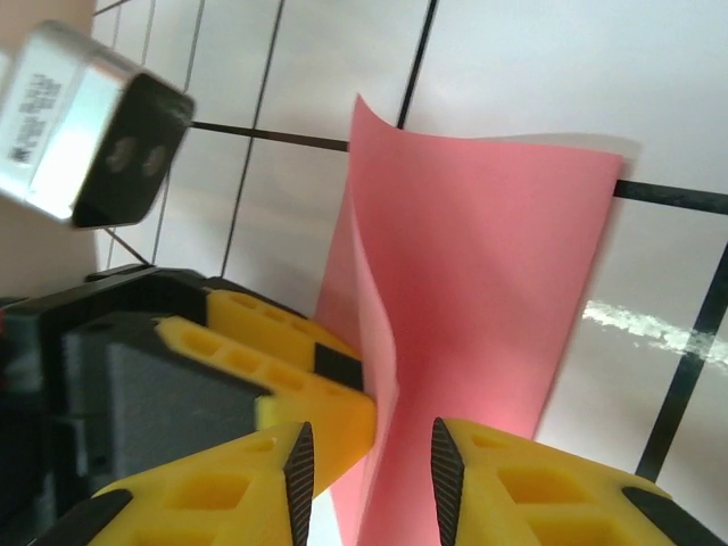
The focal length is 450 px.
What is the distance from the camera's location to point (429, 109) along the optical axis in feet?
0.48

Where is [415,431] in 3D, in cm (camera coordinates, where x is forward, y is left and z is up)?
(14.0, -1.6, -4.8)

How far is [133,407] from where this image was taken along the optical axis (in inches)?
3.98

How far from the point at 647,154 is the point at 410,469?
10.8 centimetres

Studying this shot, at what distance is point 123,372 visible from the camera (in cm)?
10.0

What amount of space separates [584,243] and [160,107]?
114 millimetres

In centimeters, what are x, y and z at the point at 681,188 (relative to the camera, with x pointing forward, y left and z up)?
(9.5, -6.8, 1.9)

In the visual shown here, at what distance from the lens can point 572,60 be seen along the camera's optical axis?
113mm

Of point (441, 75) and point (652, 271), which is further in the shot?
point (441, 75)

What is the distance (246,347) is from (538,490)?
0.257ft

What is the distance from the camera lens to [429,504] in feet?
0.44

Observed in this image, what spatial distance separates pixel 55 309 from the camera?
105mm

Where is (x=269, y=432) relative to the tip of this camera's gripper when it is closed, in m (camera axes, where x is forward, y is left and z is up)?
(-0.010, 0.020, 0.006)

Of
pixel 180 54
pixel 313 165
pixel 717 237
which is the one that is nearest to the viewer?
pixel 717 237

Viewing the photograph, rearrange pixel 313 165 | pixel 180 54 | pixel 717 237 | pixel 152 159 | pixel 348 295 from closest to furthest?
1. pixel 717 237
2. pixel 152 159
3. pixel 348 295
4. pixel 313 165
5. pixel 180 54

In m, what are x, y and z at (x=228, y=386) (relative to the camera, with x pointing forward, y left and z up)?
(0.099, 0.030, -0.024)

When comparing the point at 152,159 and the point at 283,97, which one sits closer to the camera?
the point at 152,159

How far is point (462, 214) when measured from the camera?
133 mm

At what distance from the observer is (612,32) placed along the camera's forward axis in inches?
4.20

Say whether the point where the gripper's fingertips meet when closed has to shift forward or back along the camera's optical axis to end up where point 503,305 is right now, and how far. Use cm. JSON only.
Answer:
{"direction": "forward", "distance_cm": 2.9}

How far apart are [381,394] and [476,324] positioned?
0.04 m

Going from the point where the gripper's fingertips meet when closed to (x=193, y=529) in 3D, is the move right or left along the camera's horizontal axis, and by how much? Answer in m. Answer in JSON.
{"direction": "left", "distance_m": 0.024}

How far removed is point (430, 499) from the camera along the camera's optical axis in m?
0.13

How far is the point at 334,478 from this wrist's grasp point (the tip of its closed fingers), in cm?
3.2

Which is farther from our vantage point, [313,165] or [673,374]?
[313,165]

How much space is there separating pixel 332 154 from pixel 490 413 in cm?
11.3

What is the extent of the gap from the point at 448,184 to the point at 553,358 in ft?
0.19
